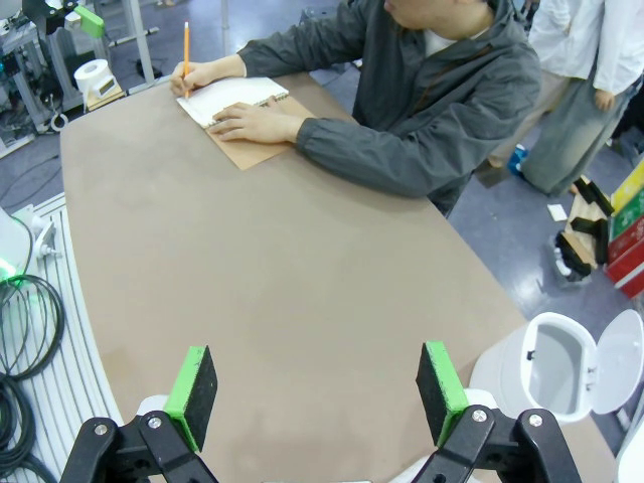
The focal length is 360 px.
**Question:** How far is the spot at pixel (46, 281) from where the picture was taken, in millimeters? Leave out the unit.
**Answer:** 603

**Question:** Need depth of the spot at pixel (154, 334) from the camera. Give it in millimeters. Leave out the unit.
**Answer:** 461

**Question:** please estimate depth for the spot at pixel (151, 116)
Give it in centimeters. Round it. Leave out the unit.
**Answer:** 69

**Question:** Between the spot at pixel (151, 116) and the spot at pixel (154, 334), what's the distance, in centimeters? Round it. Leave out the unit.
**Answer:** 48

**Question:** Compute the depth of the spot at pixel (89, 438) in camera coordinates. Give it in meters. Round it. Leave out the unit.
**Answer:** 0.07

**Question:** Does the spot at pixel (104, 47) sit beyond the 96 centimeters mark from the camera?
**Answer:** yes

